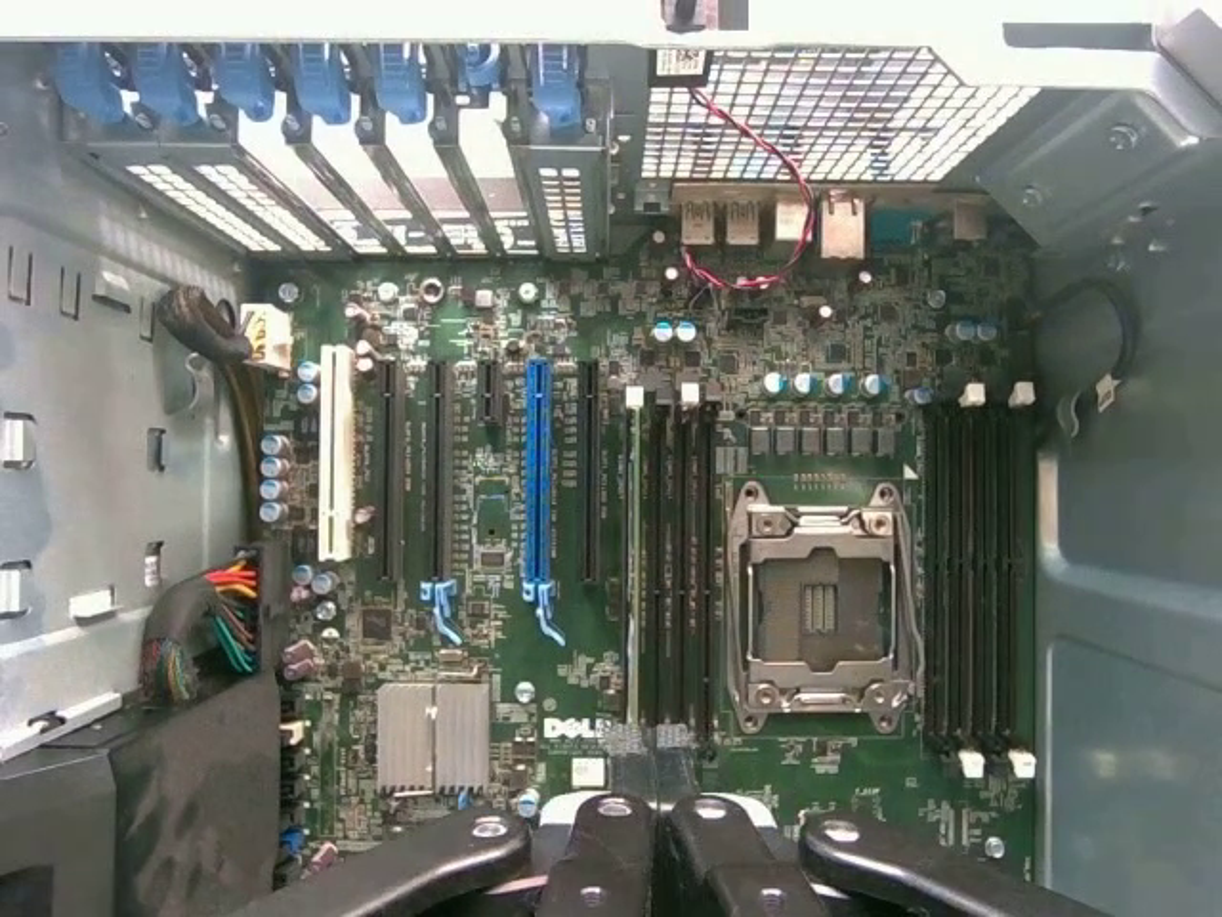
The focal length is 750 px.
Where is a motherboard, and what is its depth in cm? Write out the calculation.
Pixel: (608, 511)
Edges: (297, 561), (1032, 550)
Size in the image = sqrt((1032 - 297)^2 + (561 - 550)^2) = 735 px
Actual size ≈ 30.8 cm
Depth = focal length * actual size / size in the image = 750 * 30.8 / 735 = 31.4 cm
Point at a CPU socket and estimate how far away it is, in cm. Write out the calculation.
Pixel: (821, 621)
Edges: (822, 710), (825, 506)
Size in the image = sqrt((825 - 822)^2 + (710 - 506)^2) = 204 px
Actual size ≈ 8.4 cm
Depth = focal length * actual size / size in the image = 750 * 8.4 / 204 = 30.9 cm
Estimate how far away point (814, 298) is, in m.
0.314
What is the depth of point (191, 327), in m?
0.251
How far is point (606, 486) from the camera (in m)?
0.315
